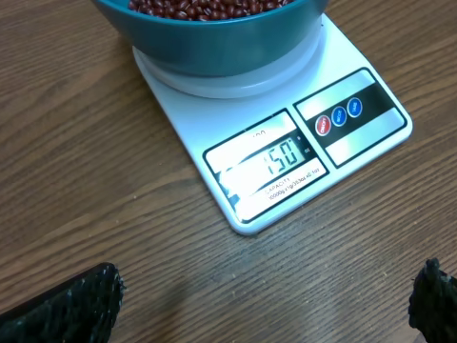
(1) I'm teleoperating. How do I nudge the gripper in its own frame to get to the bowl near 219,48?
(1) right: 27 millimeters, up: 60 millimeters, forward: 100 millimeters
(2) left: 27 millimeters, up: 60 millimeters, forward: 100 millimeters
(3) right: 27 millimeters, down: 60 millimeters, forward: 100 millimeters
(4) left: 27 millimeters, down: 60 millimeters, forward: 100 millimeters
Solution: (2)
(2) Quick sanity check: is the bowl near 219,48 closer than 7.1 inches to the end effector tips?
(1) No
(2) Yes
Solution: (2)
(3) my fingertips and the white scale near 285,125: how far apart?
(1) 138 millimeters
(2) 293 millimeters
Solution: (1)
